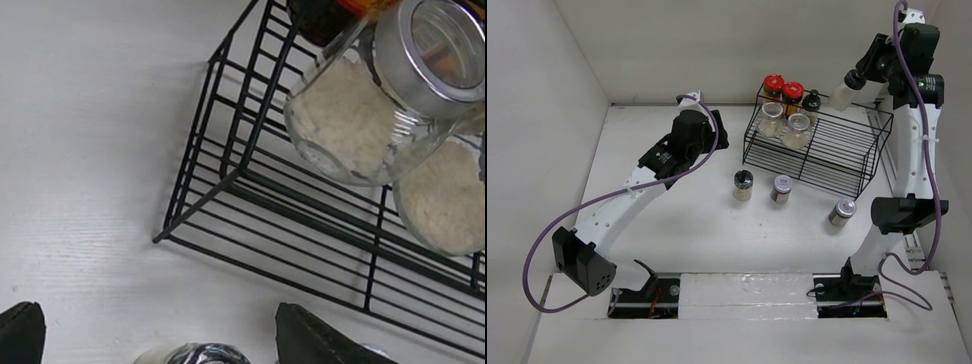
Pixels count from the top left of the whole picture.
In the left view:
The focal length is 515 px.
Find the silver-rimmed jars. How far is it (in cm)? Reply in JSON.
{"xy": [385, 80], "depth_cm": 25.9}
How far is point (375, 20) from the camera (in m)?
0.264
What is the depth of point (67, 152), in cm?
43.6
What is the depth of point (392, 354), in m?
0.507
